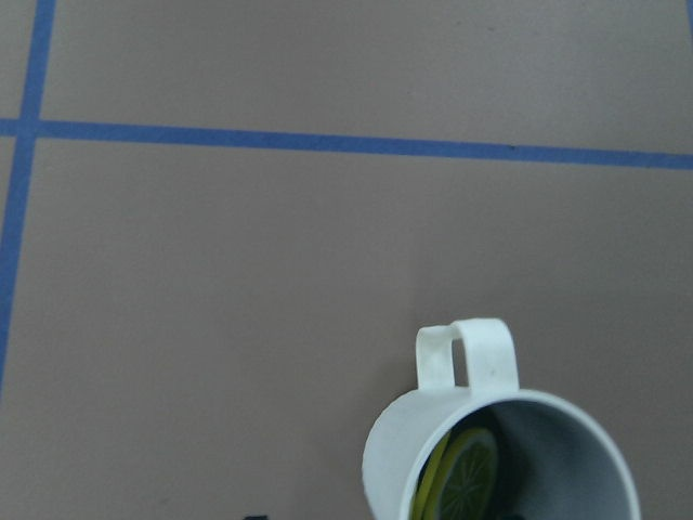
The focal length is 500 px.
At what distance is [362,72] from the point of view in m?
0.295

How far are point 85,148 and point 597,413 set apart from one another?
1.018 feet

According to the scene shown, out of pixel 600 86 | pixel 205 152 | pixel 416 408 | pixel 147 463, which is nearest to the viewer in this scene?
pixel 416 408

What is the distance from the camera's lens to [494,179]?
11.50 inches

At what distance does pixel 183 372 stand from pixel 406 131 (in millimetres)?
179

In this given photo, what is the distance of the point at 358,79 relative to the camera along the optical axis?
29.4cm

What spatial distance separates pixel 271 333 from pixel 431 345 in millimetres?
82

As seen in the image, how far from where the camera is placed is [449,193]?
28.7 centimetres

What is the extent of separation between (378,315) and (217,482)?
0.378 ft

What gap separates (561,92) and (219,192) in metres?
0.214

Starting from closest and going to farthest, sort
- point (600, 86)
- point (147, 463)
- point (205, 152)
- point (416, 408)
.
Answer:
point (416, 408) < point (147, 463) < point (205, 152) < point (600, 86)

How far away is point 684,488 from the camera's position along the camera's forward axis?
271mm

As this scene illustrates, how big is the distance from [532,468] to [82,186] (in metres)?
0.267

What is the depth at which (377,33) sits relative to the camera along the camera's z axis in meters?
0.301

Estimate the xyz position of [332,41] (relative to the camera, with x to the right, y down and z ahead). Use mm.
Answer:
(-8, -130, 296)

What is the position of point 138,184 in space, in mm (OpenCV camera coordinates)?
(-111, -42, 268)

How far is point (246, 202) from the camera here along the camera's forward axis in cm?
27.3

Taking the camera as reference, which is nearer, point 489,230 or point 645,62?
point 489,230

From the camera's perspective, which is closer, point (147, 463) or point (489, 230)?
point (147, 463)

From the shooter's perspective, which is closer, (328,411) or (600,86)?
(328,411)

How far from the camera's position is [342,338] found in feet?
0.872

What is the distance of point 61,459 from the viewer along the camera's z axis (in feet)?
0.785

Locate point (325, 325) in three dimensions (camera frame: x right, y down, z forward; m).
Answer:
(-0.011, 0.033, 0.266)
